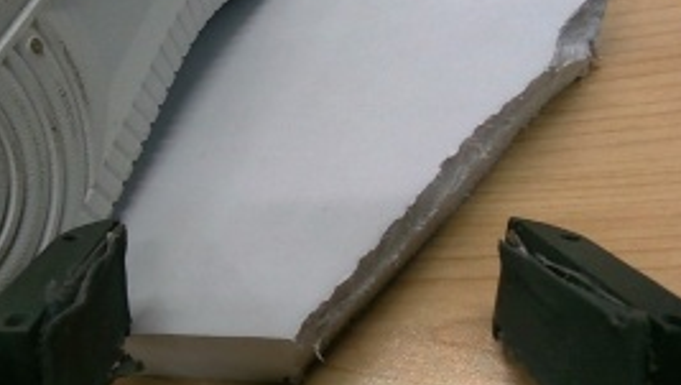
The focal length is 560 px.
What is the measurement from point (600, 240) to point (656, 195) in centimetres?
1.7

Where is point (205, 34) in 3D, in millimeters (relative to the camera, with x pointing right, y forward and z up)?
(-43, 174, 50)

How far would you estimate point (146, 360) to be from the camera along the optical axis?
4.35 inches

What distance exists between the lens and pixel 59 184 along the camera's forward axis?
0.328ft

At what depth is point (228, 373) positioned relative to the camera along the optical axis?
0.110 meters

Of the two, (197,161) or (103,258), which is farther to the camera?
(197,161)

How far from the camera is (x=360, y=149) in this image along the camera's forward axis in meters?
0.125

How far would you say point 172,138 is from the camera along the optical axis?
14.1 cm

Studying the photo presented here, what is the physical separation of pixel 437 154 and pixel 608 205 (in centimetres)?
3.9

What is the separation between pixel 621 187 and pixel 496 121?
0.102ft

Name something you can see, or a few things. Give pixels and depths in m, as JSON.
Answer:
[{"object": "wooden tabletop", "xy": [442, 325], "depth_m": 0.114}, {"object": "pale mat", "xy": [337, 136], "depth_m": 0.129}]

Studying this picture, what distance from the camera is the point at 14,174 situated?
3.53 inches

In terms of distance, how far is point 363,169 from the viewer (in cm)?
12.0

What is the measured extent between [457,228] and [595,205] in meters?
0.029

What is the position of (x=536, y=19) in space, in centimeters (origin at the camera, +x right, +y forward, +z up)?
(4.6, 14.4, 4.2)

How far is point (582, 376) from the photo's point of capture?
7.3 centimetres

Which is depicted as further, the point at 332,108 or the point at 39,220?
the point at 332,108

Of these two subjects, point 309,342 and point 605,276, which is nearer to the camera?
point 605,276
